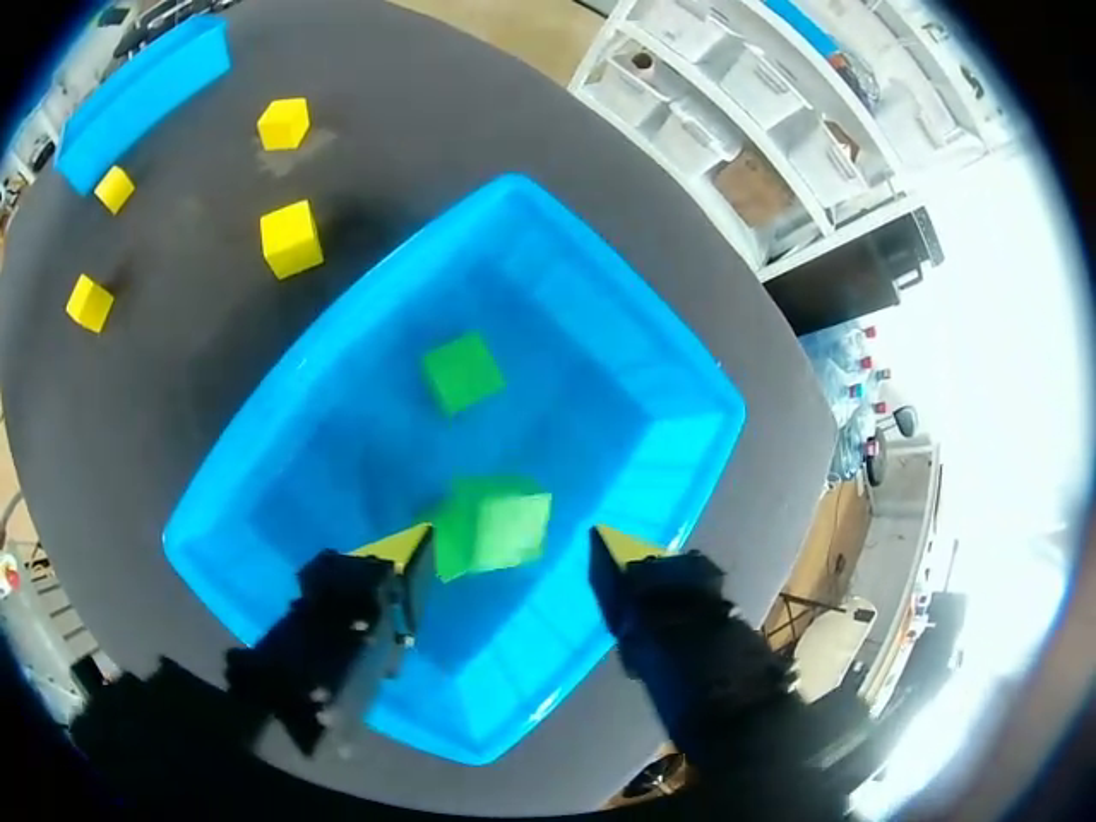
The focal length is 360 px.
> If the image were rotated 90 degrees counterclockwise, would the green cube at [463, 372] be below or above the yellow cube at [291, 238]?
Above.
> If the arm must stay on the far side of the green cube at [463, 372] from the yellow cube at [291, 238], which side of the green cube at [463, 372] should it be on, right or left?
Right.
